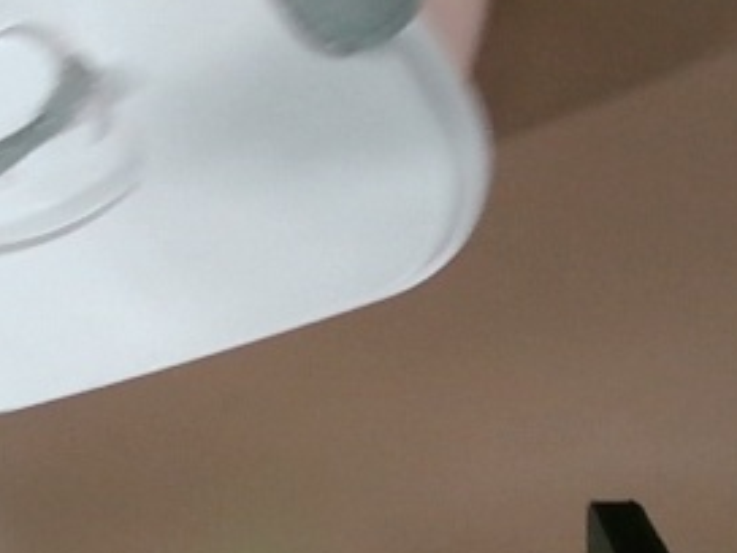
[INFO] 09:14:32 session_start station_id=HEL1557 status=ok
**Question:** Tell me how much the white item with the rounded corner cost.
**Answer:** I can't tell what the white item cost from the photo.

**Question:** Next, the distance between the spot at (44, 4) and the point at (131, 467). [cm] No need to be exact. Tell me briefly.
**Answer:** Approximately 48 centimetres.

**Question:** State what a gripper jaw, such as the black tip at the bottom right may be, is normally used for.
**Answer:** A gripper jaw is normally used for grasping and holding objects.

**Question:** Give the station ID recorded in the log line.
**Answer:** The station ID in the log line is HEL1557.

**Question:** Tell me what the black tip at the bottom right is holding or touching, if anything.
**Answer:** The black tip isn't visibly holding anything, and only the plain brown background shows around it.

